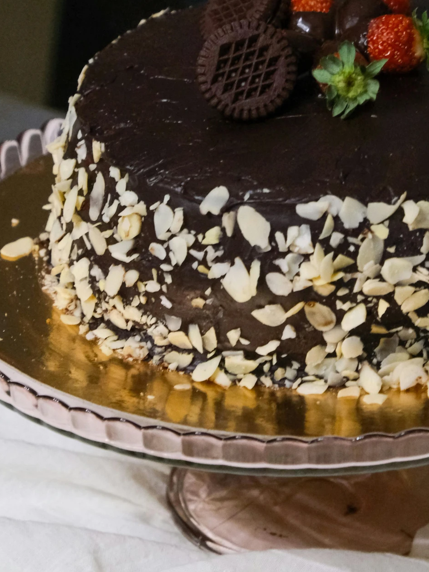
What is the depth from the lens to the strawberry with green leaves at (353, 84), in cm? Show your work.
Edge pixels: (325, 95), (385, 59)
Actual span parallel to the image plane ~ 3.0 cm
Apparent span = sqrt((385 - 325)**2 + (95 - 59)**2) = 70 px
Focal length ~ 3050 px
Distance from the camera = focal length * actual span / apparent span = 3050 * 3.0 / 70 = 130.7 cm
